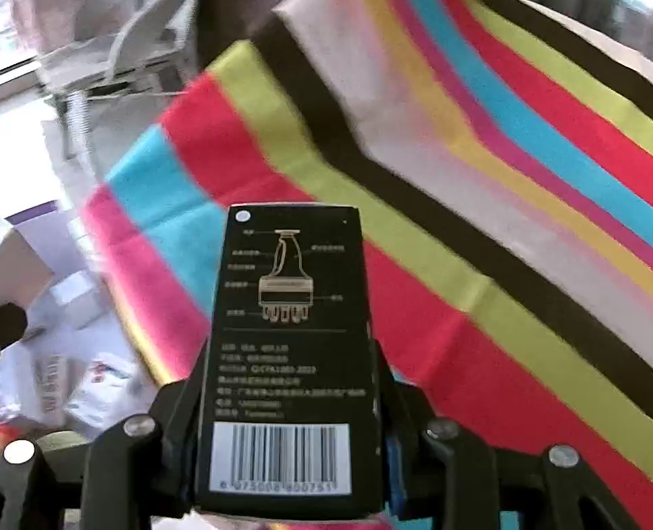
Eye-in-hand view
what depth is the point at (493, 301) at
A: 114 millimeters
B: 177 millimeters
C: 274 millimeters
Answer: C
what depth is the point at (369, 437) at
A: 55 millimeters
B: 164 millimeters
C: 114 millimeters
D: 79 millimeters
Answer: D
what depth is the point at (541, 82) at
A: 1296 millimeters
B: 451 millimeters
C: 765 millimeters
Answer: B
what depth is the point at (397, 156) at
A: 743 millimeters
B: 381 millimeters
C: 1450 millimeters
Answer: B
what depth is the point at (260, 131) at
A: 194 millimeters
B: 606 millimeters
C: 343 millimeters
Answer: C
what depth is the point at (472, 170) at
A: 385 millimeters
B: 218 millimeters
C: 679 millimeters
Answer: A
